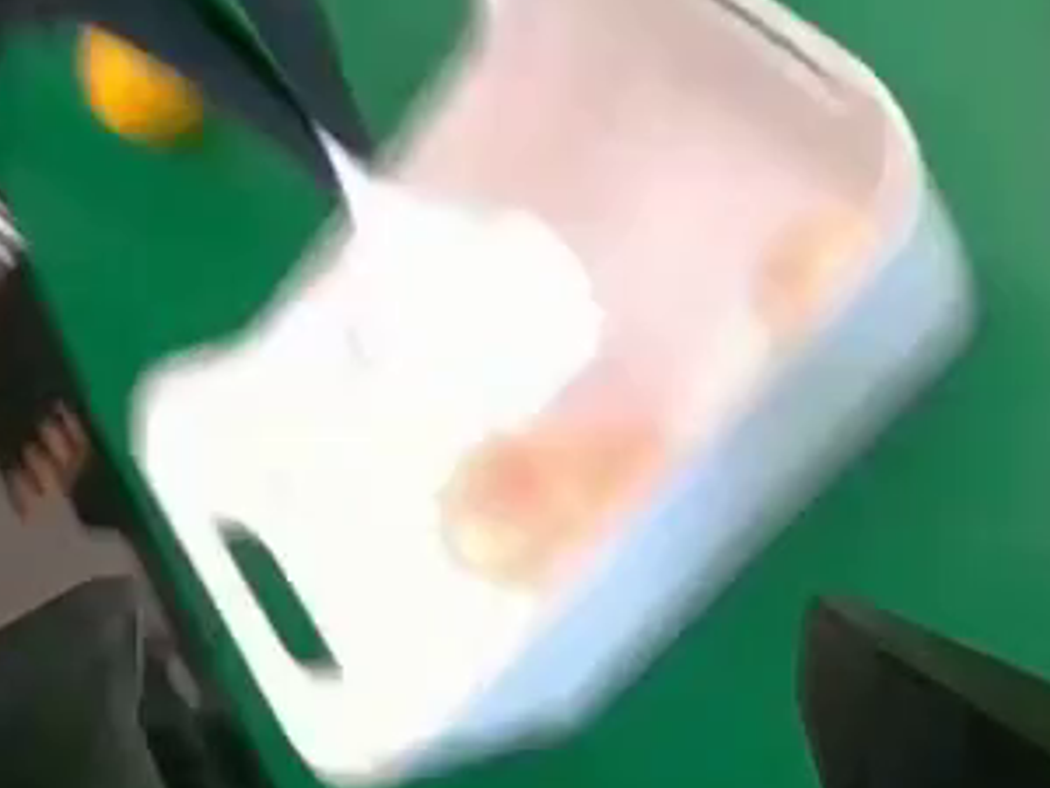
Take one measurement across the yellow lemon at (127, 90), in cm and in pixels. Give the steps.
Physical size ≈ 5.3 cm
Opposite edges: (77, 62), (193, 128)
Size in the image = sqrt((193 - 77)^2 + (128 - 62)^2) = 133 px
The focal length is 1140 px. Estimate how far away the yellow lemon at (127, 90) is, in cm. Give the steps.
Depth = focal length * physical size / size in the image = 1140 * 5.3 / 133 = 45.4 cm
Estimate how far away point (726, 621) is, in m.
0.295
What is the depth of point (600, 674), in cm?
30.5
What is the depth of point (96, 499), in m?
0.499
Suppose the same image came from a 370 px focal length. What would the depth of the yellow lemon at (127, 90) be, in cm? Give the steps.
Depth = focal length * physical size / size in the image = 370 * 5.3 / 133 = 14.7 cm
